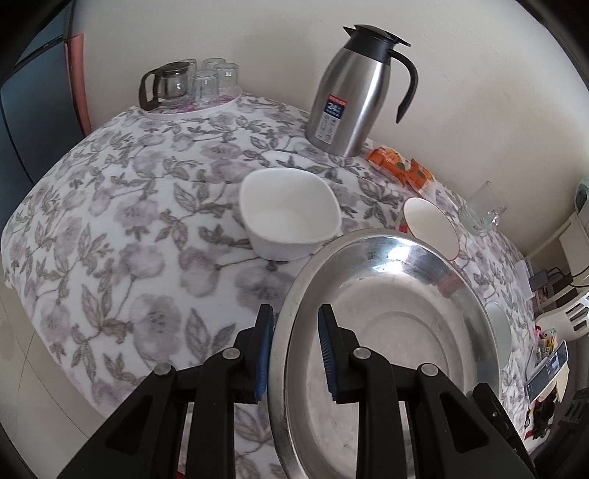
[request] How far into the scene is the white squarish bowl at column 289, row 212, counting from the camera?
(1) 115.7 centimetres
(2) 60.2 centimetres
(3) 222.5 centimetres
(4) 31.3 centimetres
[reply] (4) 31.3 centimetres
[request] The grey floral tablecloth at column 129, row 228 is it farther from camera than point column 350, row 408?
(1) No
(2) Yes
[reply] (2) Yes
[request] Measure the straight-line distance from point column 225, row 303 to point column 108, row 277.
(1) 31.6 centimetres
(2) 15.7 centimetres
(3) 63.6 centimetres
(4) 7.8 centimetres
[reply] (2) 15.7 centimetres
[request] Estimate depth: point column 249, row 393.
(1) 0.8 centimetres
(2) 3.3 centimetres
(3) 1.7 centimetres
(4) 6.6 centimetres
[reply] (4) 6.6 centimetres
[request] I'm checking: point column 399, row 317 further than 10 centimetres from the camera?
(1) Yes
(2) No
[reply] (1) Yes
